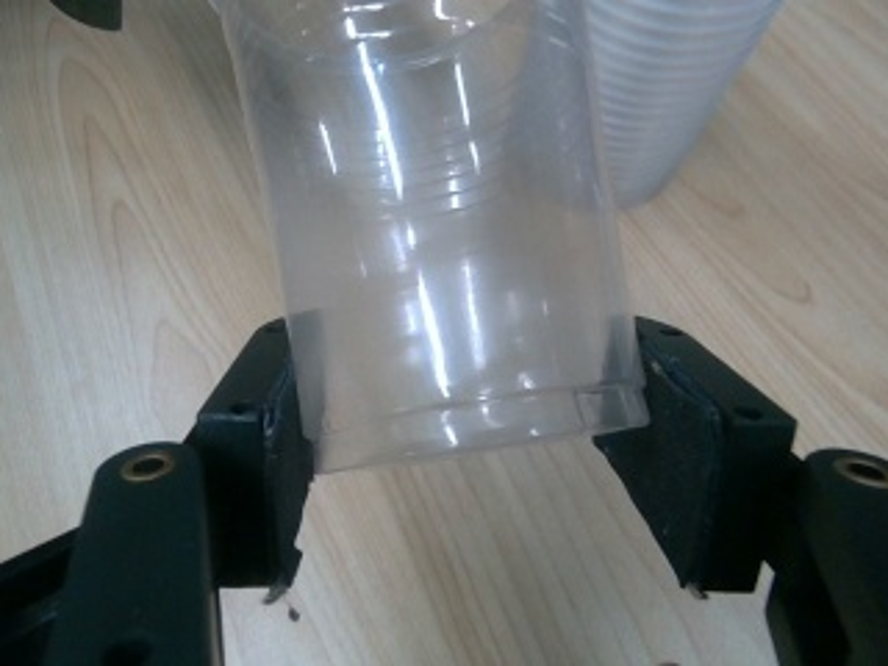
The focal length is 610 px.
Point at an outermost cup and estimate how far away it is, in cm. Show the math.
Position in the image: (439, 209)
Opposite edges: (276, 239), (602, 184)
Apparent size = sqrt((602 - 276)^2 + (239 - 184)^2) = 331 px
True size ≈ 4.5 cm
Distance from the camera = focal length * true size / apparent size = 610 * 4.5 / 331 = 8.3 cm
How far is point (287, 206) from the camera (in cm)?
8.1
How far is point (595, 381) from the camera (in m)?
0.08
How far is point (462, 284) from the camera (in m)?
0.08
